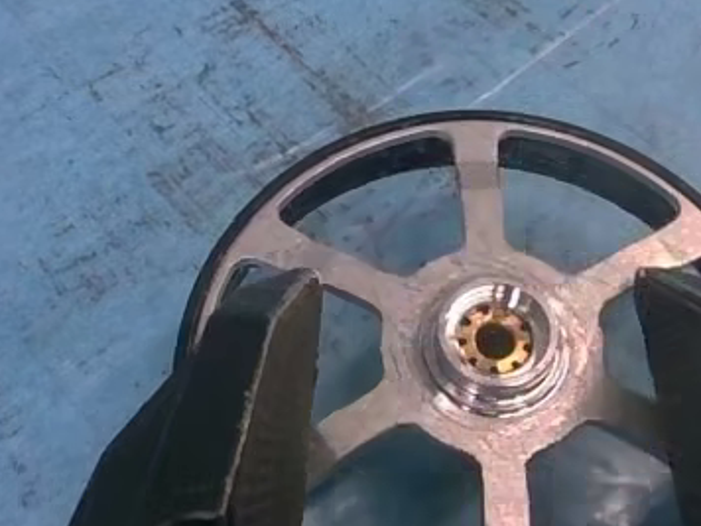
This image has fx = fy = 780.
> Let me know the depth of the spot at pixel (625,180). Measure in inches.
about 5.3in
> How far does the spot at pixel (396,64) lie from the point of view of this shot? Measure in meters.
about 0.161m
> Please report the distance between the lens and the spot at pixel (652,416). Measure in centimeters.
about 10.9cm
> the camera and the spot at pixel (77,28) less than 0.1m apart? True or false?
false
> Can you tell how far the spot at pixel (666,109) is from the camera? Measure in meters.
about 0.152m
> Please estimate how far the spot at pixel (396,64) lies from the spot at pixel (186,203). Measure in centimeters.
about 5.2cm
